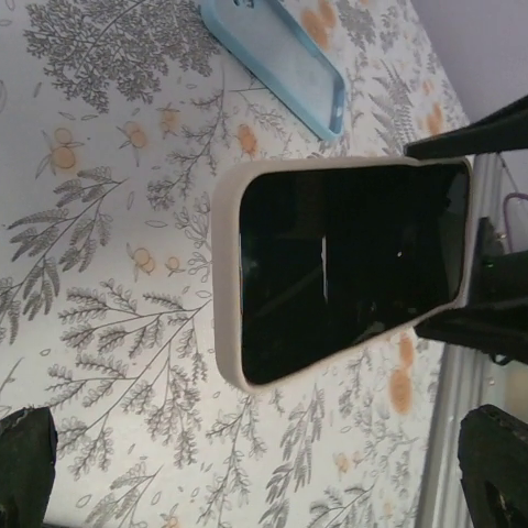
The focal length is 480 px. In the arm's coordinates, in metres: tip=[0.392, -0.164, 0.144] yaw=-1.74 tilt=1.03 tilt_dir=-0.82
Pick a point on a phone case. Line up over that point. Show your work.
Phone case: pixel (253, 26)
Going straight down, the gripper lands at: (18, 427)
Offset right in the picture ≈ 0.132 m
Offset up in the picture ≈ 0.284 m
Picture right, in the arm's axes = (cos(yaw), sin(yaw)) = (cos(-1.74), sin(-1.74)) = (-0.168, -0.986)
Picture up, in the arm's axes = (-sin(yaw), cos(yaw)) = (0.986, -0.168)
Move = offset right × picture right + offset up × picture up = 0.132 × (-0.168, -0.986) + 0.284 × (0.986, -0.168) = (0.258, -0.178) m
Goal = tip + move = (0.392, -0.164) + (0.258, -0.178) = (0.650, -0.342) m
Length of the move = √(0.258² + (-0.178)²) = 0.313 m
Already lined up (within 0.02 m)? 0.313 ≥ 0.02, so no
